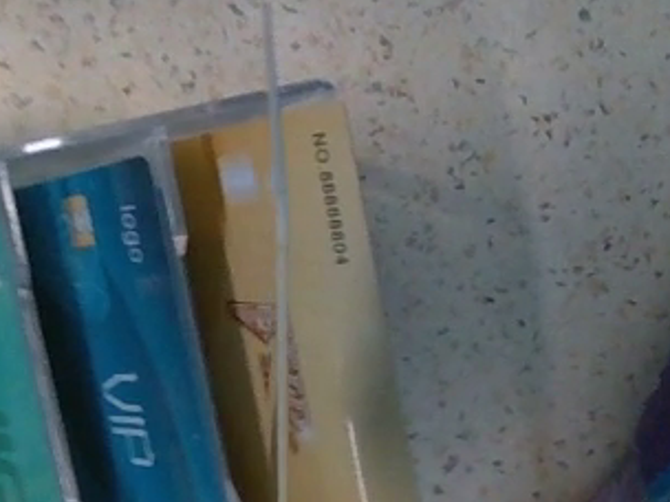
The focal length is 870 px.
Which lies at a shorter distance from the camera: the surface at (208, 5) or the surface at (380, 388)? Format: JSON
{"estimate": "surface at (380, 388)"}
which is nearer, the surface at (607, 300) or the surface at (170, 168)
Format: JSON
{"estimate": "surface at (170, 168)"}
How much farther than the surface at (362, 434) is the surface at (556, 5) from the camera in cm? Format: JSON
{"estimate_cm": 6.0}
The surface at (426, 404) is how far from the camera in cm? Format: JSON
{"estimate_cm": 22.9}
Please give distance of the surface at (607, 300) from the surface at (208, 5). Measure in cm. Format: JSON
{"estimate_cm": 12.8}
